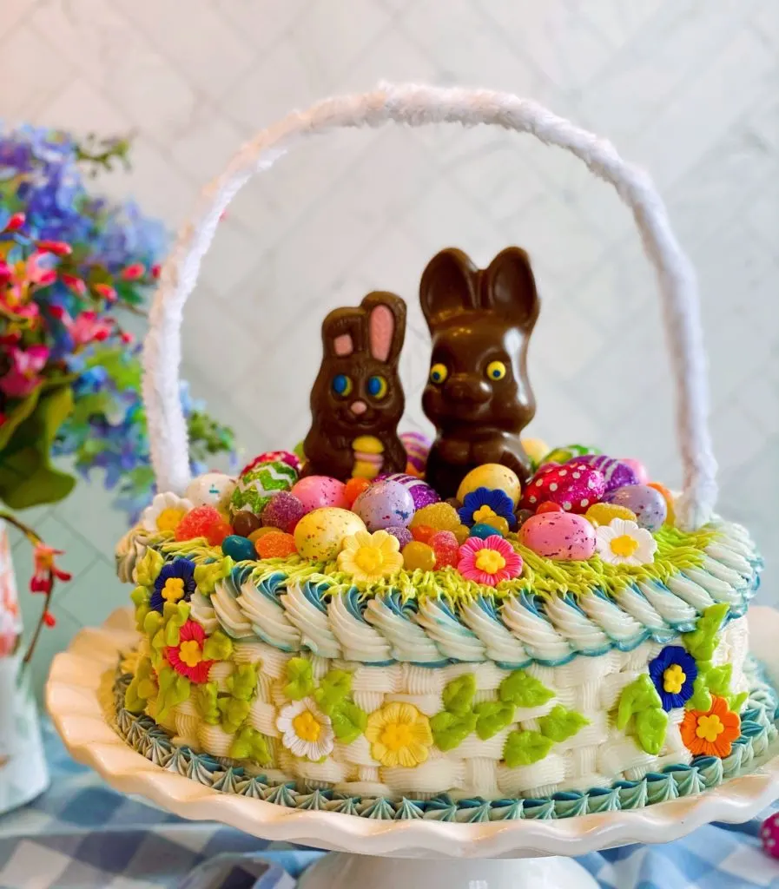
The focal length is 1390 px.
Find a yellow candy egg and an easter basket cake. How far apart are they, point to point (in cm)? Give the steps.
Yellow candy egg: at (326, 531), depth ≈ 50.9 cm
Easter basket cake: at (438, 556), depth ≈ 50.6 cm
Gap in the image plane ≈ 4.2 cm
Depth gap = 50.9 - 50.6 = 0.3 cm
Distance = √(gap in the image plane² + depth gap²) = √(4.2² + 0.3²) = 4.2 cm
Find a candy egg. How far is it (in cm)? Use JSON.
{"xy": [558, 536], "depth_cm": 50.7}
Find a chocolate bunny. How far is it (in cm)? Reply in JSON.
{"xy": [478, 363], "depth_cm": 56.0}
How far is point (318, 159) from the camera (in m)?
0.749
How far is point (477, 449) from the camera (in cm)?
56.9
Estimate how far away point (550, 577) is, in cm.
49.4
